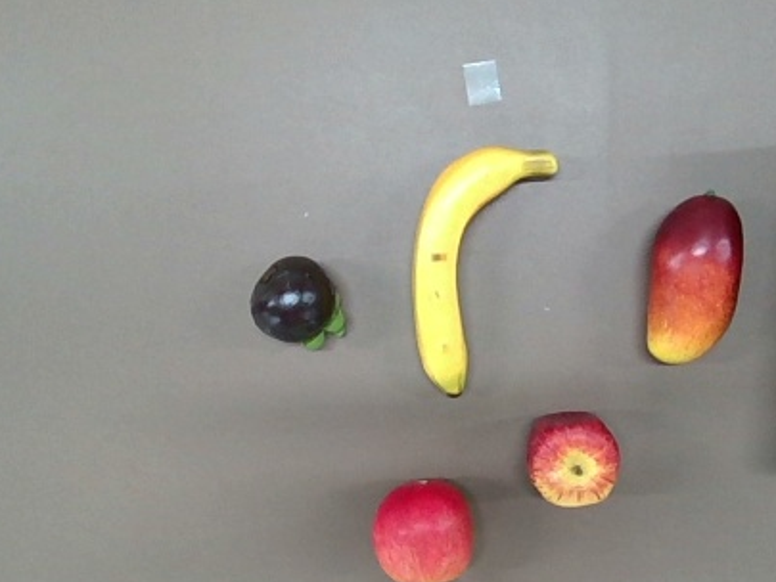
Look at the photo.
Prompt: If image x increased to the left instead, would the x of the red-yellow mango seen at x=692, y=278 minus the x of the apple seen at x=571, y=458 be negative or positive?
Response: Negative.

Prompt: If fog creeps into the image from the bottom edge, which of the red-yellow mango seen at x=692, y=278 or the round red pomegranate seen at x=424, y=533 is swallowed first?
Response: The round red pomegranate.

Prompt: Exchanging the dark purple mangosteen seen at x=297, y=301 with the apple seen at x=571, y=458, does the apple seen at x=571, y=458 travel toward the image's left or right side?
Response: Left.

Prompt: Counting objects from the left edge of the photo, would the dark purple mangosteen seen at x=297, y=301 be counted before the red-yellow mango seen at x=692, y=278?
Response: Yes.

